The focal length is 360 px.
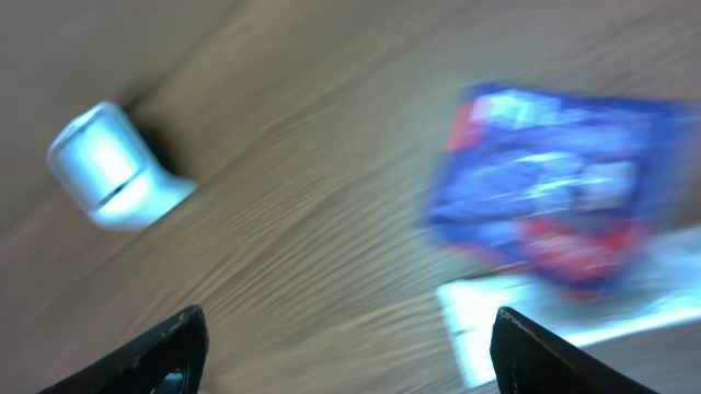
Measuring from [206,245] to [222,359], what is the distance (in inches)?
5.26

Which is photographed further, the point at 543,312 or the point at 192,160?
the point at 192,160

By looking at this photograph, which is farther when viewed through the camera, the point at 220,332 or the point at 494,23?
the point at 220,332

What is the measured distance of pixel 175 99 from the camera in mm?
450

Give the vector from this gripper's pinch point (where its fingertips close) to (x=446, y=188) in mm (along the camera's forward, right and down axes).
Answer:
(181, 77, -40)

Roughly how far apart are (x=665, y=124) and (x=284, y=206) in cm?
30.9

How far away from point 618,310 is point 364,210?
0.201 metres

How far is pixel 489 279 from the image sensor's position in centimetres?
28.3

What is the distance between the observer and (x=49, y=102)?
1.785 ft

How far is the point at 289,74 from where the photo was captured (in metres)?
0.375

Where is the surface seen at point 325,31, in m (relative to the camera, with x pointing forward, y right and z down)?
(0.356, -0.022, -0.165)

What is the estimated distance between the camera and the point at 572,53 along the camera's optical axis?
0.264 metres

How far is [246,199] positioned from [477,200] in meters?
0.250

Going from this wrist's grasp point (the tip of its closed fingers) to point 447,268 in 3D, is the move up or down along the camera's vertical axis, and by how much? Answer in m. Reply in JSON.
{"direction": "down", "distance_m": 0.027}

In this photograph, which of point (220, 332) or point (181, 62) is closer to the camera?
point (220, 332)

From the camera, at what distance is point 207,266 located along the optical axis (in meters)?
0.423

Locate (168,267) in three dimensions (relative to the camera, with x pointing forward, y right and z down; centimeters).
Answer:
(45.3, -23.0, 9.2)

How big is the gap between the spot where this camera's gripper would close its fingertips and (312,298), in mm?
276

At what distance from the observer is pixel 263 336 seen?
386 millimetres

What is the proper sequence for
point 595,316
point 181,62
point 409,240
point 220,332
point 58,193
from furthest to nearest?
point 58,193 > point 181,62 > point 220,332 > point 409,240 > point 595,316

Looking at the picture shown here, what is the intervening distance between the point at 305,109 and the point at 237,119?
91 millimetres

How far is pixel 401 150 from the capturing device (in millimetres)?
321

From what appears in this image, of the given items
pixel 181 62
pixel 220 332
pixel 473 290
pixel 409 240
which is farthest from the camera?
pixel 181 62

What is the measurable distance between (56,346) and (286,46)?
60.0 cm

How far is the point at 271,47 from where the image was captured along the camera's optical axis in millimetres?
386

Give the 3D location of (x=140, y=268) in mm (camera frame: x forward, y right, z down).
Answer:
(477, -279, 99)

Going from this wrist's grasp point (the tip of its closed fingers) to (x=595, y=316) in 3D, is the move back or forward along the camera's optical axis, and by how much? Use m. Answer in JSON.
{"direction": "forward", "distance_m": 0.136}
